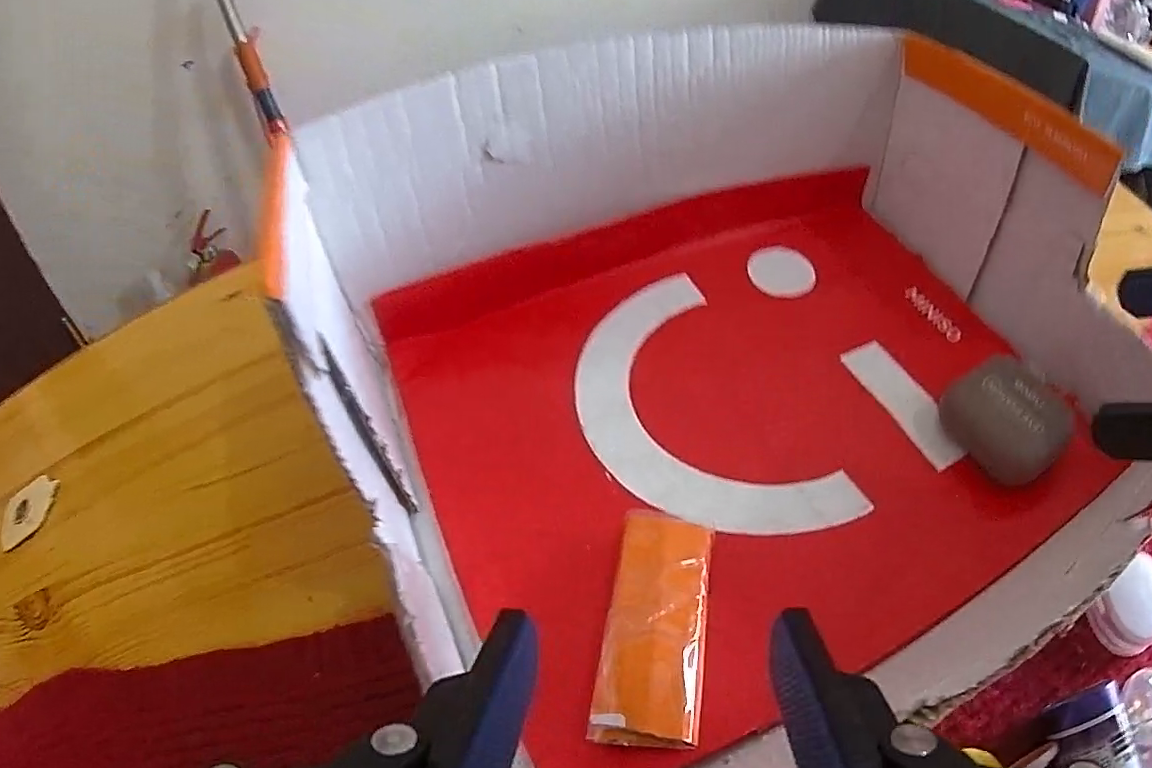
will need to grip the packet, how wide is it 1.1 in.
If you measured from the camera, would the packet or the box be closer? The packet.
